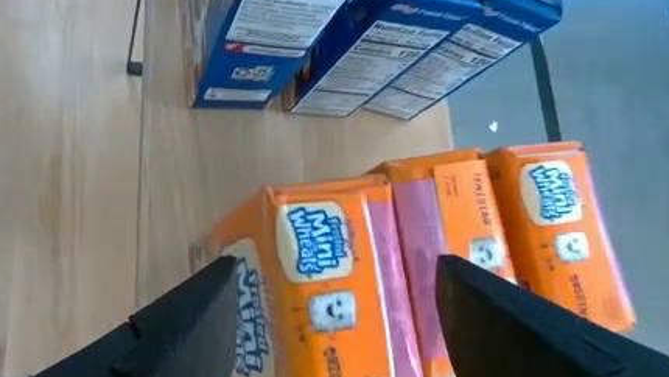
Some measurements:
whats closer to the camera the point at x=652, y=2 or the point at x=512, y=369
the point at x=512, y=369
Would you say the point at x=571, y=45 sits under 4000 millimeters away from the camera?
yes
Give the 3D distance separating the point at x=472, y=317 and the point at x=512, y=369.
about 13 millimeters
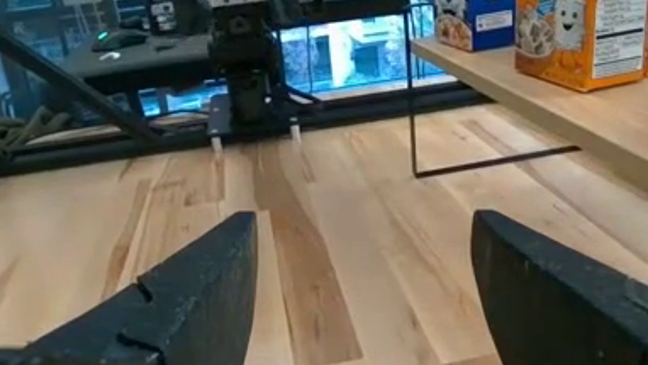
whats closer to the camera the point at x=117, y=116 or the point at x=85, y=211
the point at x=85, y=211
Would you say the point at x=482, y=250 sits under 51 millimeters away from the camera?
no
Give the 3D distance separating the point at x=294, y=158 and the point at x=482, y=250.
about 588 millimeters
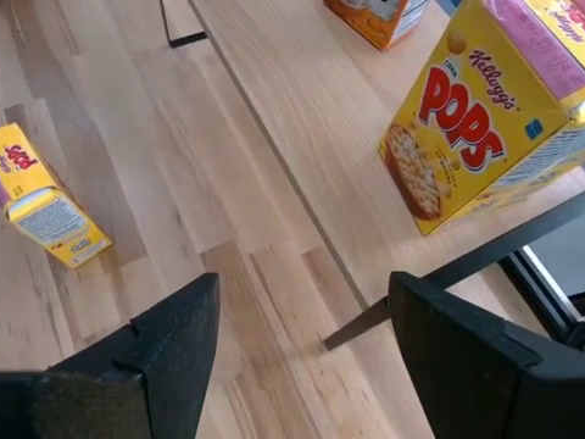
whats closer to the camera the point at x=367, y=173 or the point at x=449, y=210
the point at x=449, y=210
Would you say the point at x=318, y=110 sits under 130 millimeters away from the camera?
no
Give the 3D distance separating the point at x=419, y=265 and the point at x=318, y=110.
about 130 millimeters
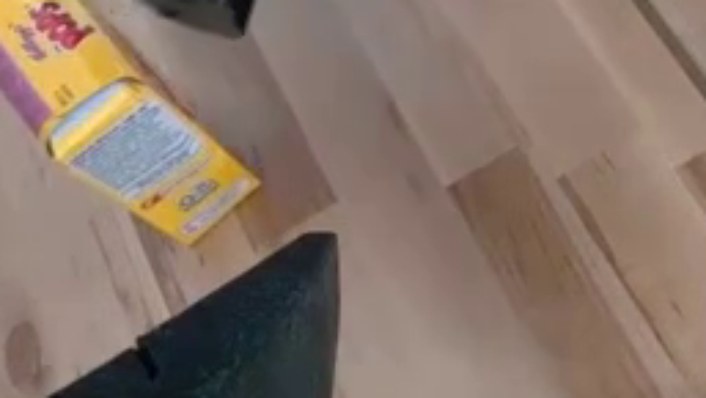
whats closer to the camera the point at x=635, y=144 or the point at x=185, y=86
the point at x=635, y=144
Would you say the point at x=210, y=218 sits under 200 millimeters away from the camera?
no
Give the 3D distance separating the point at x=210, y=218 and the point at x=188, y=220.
about 16 millimeters
